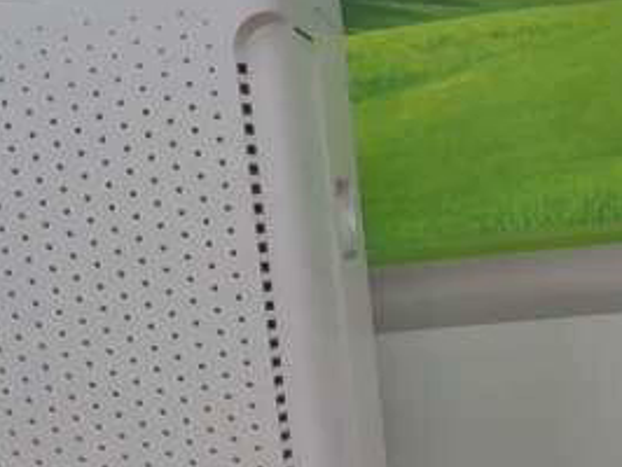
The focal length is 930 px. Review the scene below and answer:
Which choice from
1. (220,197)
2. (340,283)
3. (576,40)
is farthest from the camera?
(576,40)

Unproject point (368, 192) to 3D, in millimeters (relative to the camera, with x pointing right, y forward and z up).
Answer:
(72, 1140, 49)

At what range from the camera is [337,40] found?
0.900m

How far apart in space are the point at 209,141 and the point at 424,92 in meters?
0.505

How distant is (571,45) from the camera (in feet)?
3.551

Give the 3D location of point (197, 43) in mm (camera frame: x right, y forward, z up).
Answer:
(-75, 673, 129)

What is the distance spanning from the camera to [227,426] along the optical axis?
2.240 feet

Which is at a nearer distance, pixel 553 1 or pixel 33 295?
pixel 33 295

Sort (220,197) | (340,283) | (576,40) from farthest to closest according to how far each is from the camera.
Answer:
(576,40) > (340,283) > (220,197)

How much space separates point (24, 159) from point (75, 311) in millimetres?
113

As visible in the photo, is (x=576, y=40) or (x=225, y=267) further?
(x=576, y=40)

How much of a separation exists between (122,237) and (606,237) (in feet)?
2.053

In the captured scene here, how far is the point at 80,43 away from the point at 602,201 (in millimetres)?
646

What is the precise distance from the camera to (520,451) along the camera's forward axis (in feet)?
3.677

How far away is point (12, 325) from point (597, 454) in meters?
0.721

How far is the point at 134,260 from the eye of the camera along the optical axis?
0.691 metres

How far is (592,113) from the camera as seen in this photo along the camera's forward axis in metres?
1.080

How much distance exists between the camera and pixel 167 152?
0.681 meters

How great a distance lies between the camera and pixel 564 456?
1108 mm

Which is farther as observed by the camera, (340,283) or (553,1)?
(553,1)

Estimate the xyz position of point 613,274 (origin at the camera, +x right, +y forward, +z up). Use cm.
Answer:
(36.7, 108.3, -4.8)

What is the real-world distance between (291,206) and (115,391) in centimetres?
18.8

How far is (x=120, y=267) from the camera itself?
2.274 ft
